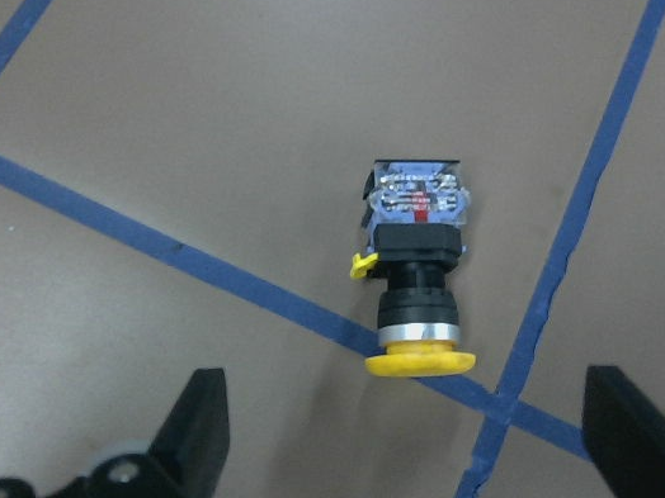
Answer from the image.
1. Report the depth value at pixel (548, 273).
238mm
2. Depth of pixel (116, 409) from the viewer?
214mm
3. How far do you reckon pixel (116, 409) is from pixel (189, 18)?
159mm
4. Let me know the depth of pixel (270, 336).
224mm
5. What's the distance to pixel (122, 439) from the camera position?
212mm
